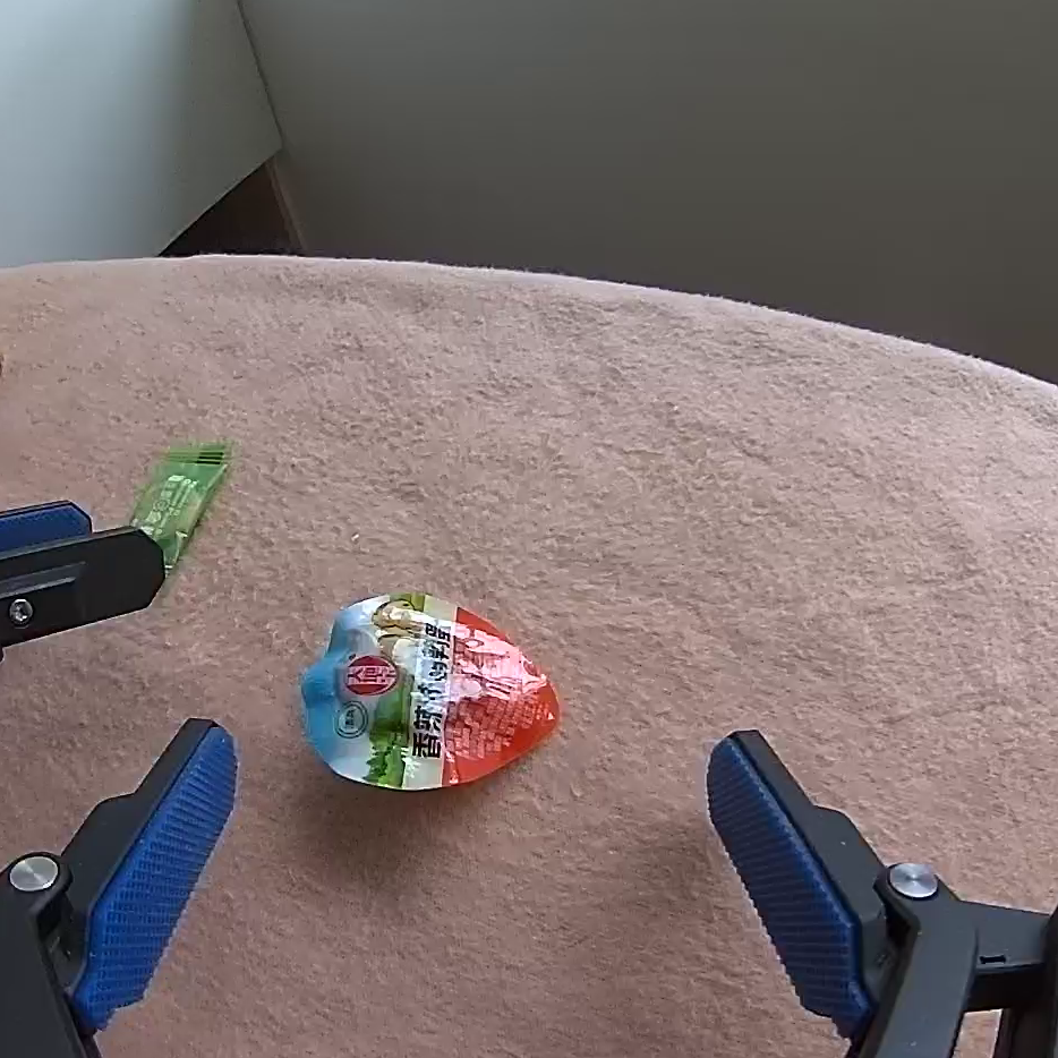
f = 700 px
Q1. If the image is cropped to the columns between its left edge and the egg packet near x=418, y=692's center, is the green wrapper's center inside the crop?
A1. yes

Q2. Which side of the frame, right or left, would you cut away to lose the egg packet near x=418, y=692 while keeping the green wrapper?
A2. right

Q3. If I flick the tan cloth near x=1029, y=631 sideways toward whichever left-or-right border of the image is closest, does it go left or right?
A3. right

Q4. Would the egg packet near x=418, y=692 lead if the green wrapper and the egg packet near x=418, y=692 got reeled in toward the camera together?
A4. yes

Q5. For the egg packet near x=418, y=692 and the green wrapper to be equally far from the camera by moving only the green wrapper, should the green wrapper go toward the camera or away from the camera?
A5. toward the camera

